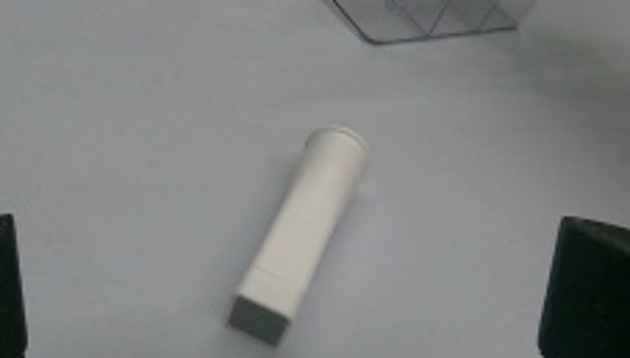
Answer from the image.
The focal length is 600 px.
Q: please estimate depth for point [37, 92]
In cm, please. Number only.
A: 24.3
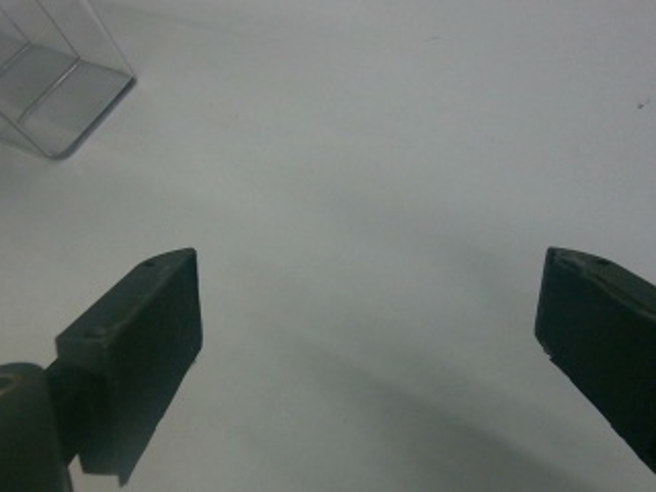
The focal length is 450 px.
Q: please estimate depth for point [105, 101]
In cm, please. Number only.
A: 21.4
